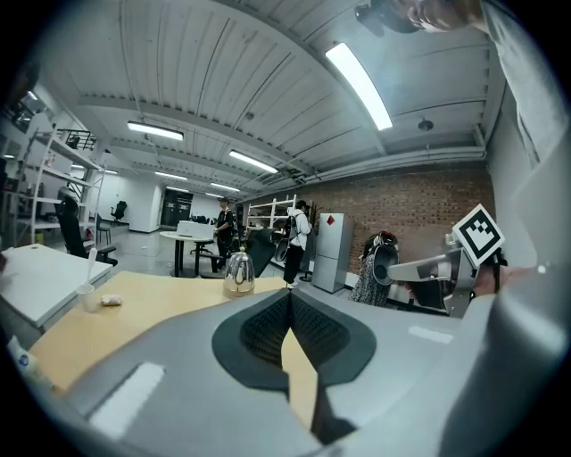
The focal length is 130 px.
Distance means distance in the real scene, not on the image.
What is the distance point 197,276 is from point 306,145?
335.5cm

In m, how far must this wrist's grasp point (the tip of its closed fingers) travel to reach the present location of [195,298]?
0.603

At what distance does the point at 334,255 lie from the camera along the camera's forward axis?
7.583ft

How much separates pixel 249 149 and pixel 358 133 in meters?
2.323

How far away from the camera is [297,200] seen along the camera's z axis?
3.382 meters

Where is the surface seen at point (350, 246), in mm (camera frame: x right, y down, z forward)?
(1270, 459, 2562)

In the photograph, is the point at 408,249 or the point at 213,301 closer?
the point at 213,301

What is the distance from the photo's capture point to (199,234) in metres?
2.084

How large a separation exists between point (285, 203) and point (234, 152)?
1761 mm

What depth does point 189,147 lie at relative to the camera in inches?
107.48

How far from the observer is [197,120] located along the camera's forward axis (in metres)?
1.714

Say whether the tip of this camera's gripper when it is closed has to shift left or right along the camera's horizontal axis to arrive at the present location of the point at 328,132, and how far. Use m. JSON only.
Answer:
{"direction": "right", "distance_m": 0.717}

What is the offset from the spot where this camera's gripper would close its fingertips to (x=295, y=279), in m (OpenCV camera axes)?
(0.178, 1.194, 2.766)

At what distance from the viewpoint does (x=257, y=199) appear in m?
5.473

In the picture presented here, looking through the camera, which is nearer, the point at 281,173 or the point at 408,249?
the point at 408,249

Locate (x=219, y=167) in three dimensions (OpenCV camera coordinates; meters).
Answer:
(-2.070, -1.723, 3.642)

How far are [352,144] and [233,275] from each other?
283.9cm

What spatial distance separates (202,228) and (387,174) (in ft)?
11.819

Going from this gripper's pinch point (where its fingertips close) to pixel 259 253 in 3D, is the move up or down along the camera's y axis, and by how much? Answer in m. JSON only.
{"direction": "down", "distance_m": 0.223}

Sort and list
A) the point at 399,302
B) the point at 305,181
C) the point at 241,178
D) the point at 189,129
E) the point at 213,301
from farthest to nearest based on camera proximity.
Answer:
the point at 241,178, the point at 305,181, the point at 189,129, the point at 399,302, the point at 213,301

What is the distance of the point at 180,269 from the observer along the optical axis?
2173 millimetres

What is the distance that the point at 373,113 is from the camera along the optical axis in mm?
1099

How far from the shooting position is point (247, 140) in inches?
91.29

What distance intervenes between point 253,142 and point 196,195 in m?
3.694

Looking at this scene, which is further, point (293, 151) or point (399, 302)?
point (293, 151)

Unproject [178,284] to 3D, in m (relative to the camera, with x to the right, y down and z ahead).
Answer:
(-0.548, 0.304, 0.537)

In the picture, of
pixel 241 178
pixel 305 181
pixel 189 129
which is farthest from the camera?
pixel 241 178
